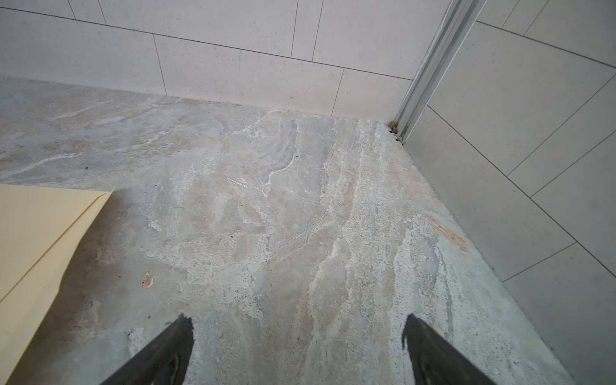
Left/right offset of the envelope with respect to the end effector, in centimetres? Positive means right. -21
Camera distance of the envelope, in centimetres? 19
